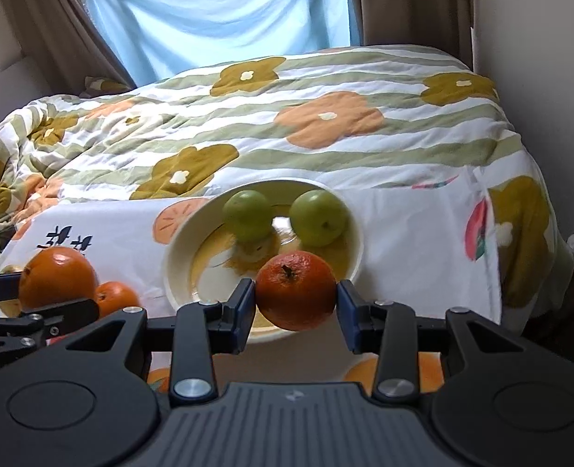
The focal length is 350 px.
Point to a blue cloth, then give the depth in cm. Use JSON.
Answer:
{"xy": [218, 3], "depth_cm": 134.8}

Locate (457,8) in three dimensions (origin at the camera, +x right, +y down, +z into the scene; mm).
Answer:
(685, -883, 1046)

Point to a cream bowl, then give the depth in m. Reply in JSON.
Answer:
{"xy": [176, 254], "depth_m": 0.356}

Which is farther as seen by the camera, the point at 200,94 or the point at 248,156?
the point at 200,94

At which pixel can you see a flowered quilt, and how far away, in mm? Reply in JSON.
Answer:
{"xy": [288, 119], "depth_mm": 908}

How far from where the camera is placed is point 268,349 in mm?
294

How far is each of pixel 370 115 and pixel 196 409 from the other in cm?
90.4

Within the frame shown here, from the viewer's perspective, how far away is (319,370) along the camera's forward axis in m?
0.27

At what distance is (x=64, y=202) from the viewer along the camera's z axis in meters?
0.92

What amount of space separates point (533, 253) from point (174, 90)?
1.31 meters

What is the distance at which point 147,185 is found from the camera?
87.5cm

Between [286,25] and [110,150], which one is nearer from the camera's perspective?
[110,150]

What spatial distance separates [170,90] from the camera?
4.142ft

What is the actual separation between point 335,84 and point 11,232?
116.2 cm

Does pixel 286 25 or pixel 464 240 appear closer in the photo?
pixel 464 240

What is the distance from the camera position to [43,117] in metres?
1.19

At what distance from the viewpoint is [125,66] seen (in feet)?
5.24

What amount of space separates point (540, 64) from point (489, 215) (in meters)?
0.79

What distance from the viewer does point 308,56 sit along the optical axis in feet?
3.80

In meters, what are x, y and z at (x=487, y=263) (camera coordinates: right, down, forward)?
(0.169, 0.028, 0.258)
